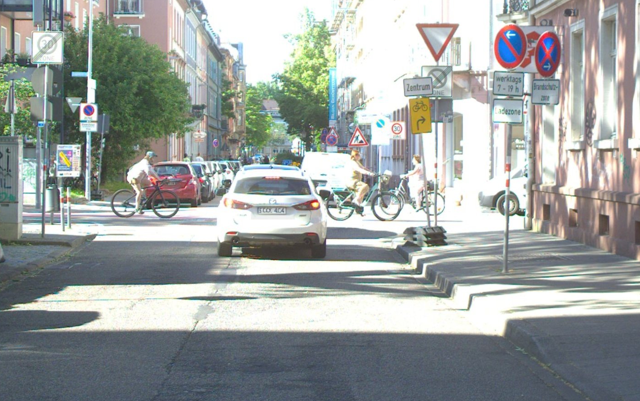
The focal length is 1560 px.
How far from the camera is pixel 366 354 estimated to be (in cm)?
1303

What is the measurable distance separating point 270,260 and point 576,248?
4.88 meters

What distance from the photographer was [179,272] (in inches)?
879

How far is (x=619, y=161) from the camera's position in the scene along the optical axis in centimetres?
2386

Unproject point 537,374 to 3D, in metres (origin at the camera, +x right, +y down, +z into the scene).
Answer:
(1.67, 1.32, 12.07)

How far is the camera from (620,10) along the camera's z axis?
77.9 ft

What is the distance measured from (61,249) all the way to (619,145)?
32.5ft

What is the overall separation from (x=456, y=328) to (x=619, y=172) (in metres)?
9.35

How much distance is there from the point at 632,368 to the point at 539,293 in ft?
18.1

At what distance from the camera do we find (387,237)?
3223 centimetres

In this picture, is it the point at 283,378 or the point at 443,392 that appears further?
the point at 283,378

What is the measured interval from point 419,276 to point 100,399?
12527 millimetres

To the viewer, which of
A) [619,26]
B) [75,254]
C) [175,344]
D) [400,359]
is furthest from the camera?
[75,254]

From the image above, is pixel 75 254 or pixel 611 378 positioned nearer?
pixel 611 378

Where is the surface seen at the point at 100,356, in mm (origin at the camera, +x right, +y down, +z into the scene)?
(-1794, 1259, 12749)

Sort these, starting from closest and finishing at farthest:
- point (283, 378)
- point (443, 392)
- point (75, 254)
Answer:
point (443, 392)
point (283, 378)
point (75, 254)

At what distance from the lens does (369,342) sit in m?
14.0

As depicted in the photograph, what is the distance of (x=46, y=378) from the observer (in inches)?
449

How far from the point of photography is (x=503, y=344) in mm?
13964

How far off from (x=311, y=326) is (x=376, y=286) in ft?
17.7

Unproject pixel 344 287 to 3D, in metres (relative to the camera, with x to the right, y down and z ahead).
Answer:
(0.31, 1.12, 20.23)

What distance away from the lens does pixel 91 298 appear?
18288 mm
